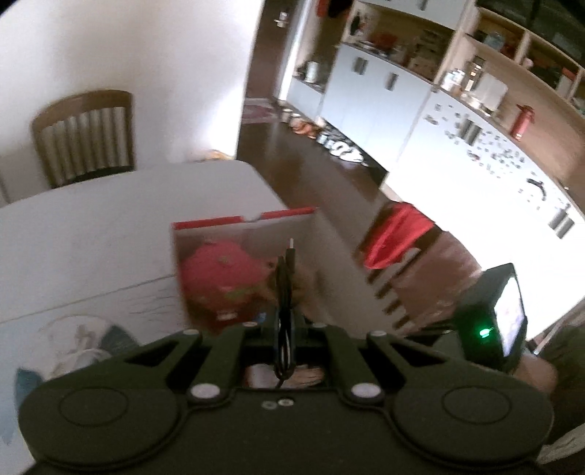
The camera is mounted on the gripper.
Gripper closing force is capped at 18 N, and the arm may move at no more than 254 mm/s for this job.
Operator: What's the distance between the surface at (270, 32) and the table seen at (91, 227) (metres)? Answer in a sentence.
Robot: The Euclidean distance from the surface at (270, 32) to the table seen at (91, 227) measures 2.885 metres.
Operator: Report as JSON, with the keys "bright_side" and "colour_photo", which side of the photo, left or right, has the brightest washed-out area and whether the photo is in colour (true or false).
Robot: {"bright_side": "right", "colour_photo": true}
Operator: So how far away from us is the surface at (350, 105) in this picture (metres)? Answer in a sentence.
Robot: Measured from the camera, the surface at (350, 105) is 2.077 metres away.
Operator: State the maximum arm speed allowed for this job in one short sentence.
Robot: The arm may move at no more than 254 mm/s.
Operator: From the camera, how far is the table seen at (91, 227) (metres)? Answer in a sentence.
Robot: The estimated depth of the table seen at (91, 227) from the camera is 0.399 metres.
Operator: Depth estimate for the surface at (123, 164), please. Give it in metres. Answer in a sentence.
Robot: The range from the camera to the surface at (123, 164) is 1.009 metres.
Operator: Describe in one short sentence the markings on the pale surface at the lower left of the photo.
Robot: The pale surface has blurry bluish patterned patches on it.
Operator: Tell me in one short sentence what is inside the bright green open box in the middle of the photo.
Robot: The open box is grey rather than bright green, and it holds reddish items among other things.
